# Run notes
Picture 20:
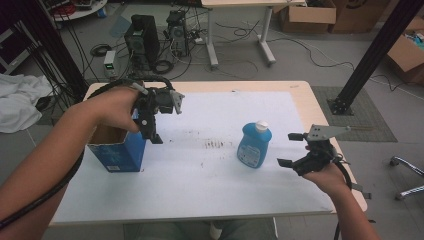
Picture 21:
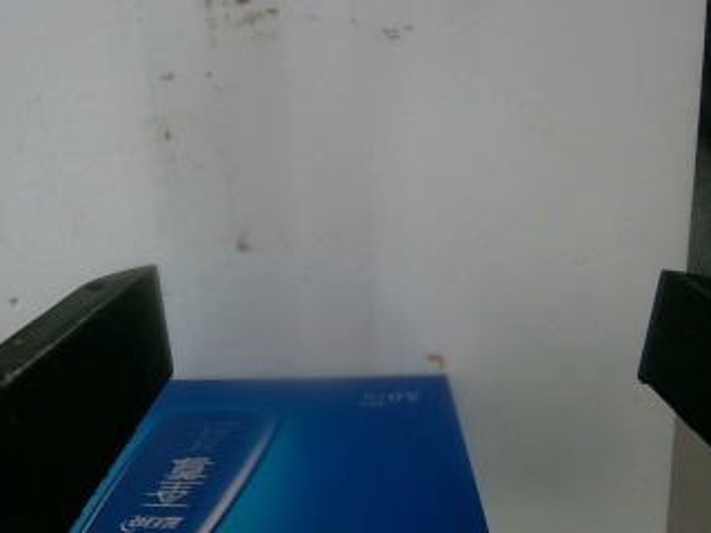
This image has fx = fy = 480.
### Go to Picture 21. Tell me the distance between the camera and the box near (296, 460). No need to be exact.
22cm

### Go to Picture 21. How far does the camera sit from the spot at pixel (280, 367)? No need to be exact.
30cm

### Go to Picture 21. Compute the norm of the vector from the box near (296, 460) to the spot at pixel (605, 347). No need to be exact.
20cm

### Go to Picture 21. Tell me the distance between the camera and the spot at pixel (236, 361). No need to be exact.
30cm

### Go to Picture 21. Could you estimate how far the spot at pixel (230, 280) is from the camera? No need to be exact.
29cm

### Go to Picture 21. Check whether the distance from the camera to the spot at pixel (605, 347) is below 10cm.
no

